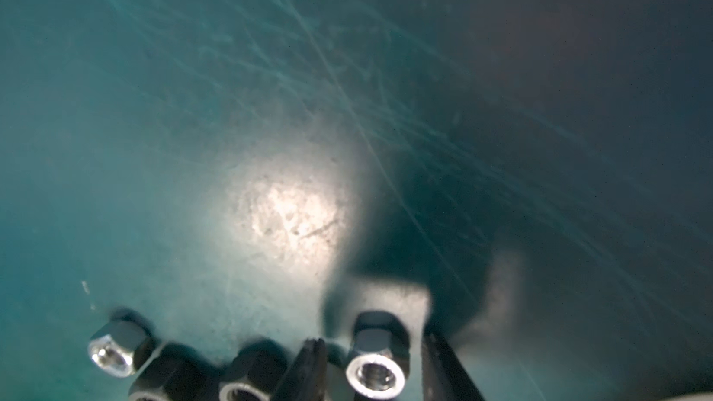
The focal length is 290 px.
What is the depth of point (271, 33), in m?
0.067
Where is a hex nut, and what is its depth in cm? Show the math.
Position in the image: (120, 348)
Edge pixels: (102, 369), (137, 324)
Apparent span = sqrt((137 - 102)^2 + (369 - 324)^2) = 57 px
Actual span: about 2.1 cm
Distance = focal length * actual span / apparent span = 290 * 2.1 / 57 = 10.7 cm
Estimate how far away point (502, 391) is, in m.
0.096
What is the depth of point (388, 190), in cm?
7.7
